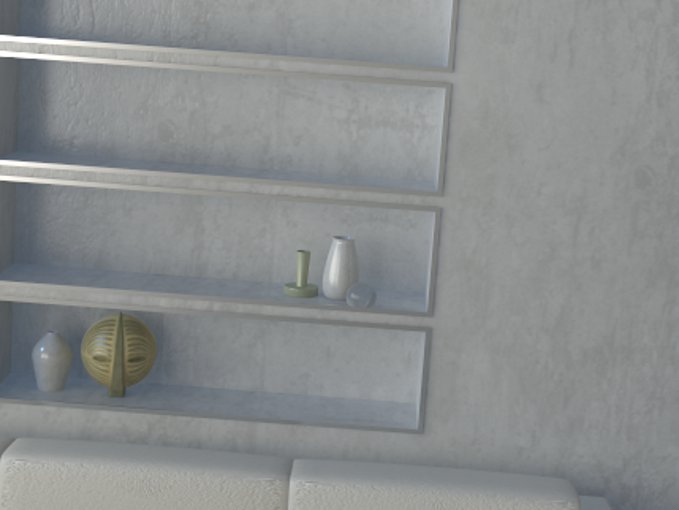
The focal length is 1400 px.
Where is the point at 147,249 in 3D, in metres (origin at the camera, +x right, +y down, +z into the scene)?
(-0.42, -0.01, 3.11)

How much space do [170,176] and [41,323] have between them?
536 millimetres

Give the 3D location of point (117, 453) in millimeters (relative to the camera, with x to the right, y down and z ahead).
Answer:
(-438, 392, 2779)

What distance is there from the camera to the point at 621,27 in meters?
2.78

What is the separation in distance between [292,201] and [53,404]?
2.20 ft

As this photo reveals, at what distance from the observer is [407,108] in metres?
3.03

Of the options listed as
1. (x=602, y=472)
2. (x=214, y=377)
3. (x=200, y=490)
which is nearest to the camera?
(x=200, y=490)

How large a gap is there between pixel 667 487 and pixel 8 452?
4.44ft

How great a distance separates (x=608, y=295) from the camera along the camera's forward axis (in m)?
2.88

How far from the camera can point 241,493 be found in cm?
273

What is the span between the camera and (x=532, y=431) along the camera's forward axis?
2.94 m

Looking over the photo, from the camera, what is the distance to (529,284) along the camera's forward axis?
2.88 m

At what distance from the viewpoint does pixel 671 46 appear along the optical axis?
2782 millimetres

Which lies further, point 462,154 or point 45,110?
point 45,110

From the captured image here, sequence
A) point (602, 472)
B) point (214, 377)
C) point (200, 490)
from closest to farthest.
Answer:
point (200, 490) < point (602, 472) < point (214, 377)

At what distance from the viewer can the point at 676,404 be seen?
9.57 ft

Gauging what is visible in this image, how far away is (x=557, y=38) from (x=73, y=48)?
97cm

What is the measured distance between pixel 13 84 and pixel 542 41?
112cm

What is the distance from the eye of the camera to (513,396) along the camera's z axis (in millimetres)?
2924

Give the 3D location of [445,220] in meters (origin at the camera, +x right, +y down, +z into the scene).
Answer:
(0.22, -0.07, 2.86)

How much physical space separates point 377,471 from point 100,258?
0.81 metres

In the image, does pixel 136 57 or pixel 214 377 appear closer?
pixel 136 57
